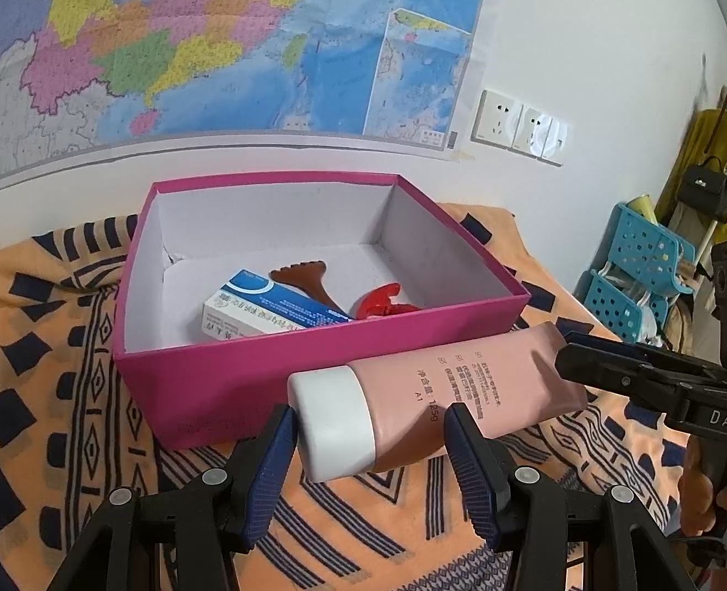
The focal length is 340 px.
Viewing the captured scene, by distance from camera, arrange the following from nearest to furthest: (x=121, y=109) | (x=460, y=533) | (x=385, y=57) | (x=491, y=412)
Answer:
(x=491, y=412) → (x=460, y=533) → (x=121, y=109) → (x=385, y=57)

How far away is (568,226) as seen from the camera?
0.678 m

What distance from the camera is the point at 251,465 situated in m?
0.078

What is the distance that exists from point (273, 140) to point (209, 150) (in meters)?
0.079

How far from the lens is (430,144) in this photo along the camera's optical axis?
1.480ft

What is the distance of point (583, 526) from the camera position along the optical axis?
0.174 feet

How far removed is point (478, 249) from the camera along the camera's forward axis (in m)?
0.301

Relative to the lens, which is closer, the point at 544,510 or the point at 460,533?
the point at 544,510

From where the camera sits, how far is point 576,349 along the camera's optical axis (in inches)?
5.59

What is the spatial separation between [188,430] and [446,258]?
11.14 inches

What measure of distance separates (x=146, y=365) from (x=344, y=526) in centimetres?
15.4

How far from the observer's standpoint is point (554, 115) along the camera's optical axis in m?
0.479

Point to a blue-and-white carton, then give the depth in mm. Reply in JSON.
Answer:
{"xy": [266, 311], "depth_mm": 229}

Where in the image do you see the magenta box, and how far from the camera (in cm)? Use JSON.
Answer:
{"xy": [315, 343], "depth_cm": 18.2}

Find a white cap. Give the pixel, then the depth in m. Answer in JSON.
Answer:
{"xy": [332, 424], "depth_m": 0.105}

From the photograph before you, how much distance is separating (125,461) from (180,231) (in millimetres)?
249

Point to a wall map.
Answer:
(178,47)

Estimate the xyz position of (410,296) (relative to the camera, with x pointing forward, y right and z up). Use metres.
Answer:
(0.388, 0.054, 0.000)

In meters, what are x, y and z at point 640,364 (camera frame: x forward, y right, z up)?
(0.119, 0.132, -0.029)

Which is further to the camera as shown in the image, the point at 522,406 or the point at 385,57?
the point at 385,57

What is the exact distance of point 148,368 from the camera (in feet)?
0.473
